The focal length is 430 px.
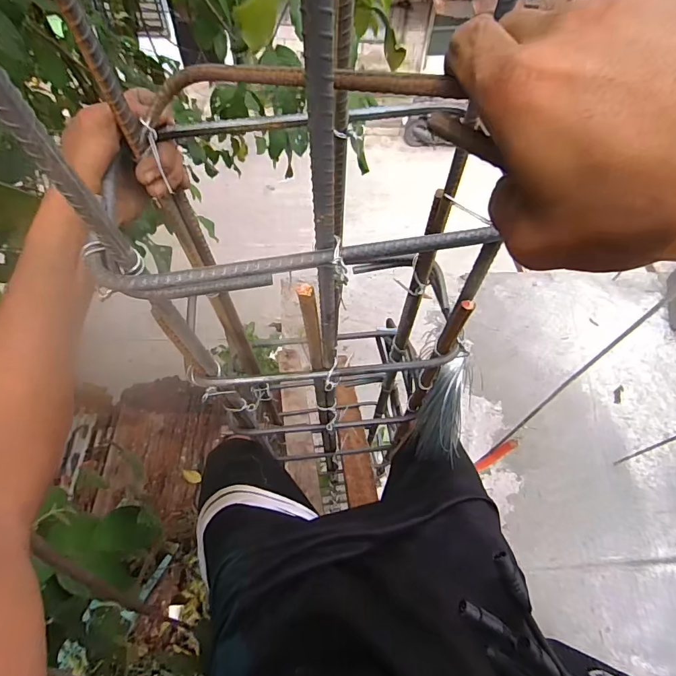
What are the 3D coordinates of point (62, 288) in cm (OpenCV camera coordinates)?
(-19.6, -3.5, 30.7)

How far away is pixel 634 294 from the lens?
2.409 meters

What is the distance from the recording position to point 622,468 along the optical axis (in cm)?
195.0

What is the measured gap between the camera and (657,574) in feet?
5.649

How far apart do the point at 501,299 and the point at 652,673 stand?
171.5cm

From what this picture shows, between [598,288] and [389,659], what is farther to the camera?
[598,288]

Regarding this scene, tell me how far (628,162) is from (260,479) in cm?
61.4

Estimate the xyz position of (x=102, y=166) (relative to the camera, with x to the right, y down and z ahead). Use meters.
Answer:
(-0.165, -0.120, 0.303)

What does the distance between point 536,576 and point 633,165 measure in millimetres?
2052

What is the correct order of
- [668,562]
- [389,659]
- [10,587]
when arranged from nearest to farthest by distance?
1. [10,587]
2. [389,659]
3. [668,562]

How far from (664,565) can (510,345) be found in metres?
1.093

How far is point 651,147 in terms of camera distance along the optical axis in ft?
0.377

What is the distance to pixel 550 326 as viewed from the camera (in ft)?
7.754

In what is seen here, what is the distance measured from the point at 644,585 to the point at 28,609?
2206 millimetres

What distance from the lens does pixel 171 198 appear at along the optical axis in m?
0.380

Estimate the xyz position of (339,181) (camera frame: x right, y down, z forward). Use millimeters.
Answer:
(2, -142, 389)

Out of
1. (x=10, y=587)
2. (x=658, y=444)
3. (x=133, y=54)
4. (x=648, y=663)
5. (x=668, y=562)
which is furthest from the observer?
(x=658, y=444)

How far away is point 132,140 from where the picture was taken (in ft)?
1.041

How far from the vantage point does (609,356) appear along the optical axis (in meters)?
2.501

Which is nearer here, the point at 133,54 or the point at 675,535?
the point at 133,54

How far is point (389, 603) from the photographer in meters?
0.396

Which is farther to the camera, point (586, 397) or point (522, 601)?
point (586, 397)

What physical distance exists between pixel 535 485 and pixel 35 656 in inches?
79.73
